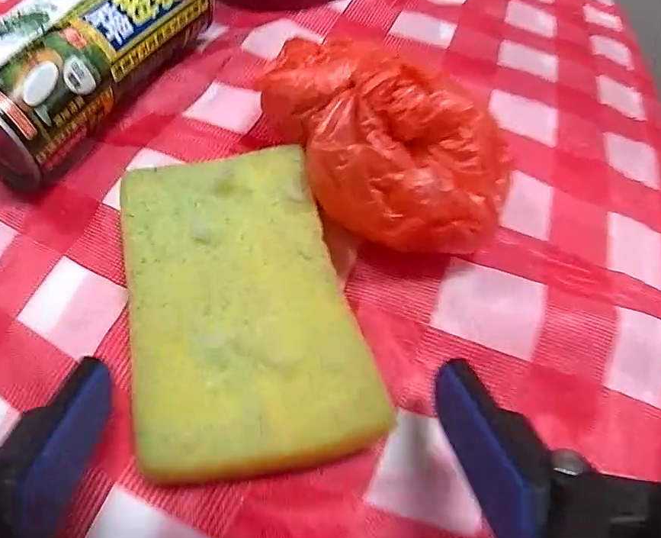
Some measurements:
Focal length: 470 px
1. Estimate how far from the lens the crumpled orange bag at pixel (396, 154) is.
0.129 m
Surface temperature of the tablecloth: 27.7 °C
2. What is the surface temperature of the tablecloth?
27.7 °C
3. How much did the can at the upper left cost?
The photo doesn't show what the can cost, so I can't tell.
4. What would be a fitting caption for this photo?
A gripper reaches toward items laid out on a checkered tablecloth.
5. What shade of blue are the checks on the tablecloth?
They're red and white, not blue.
